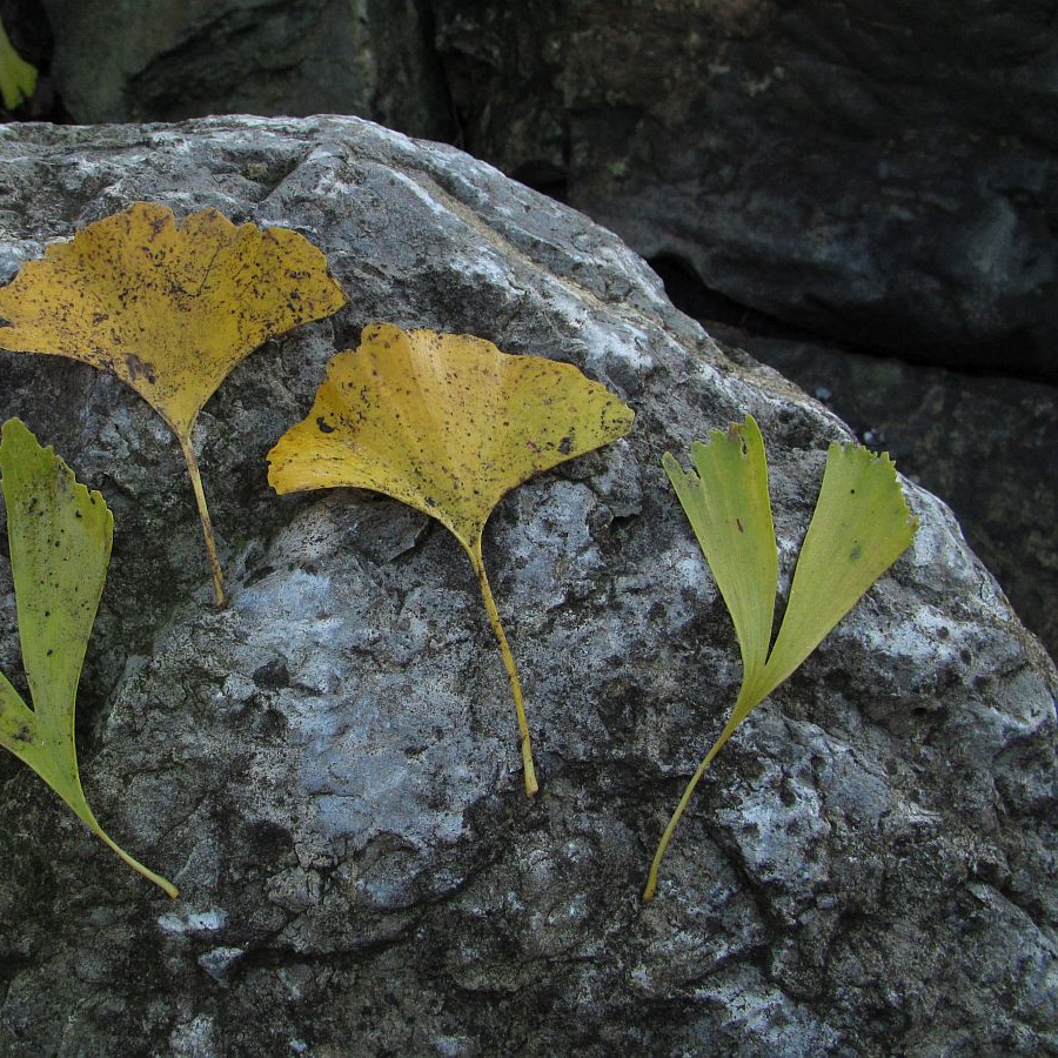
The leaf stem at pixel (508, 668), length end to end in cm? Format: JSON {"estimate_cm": 5}
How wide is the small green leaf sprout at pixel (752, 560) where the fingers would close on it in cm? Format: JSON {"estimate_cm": 4}
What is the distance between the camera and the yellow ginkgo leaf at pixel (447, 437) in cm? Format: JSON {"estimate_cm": 35}
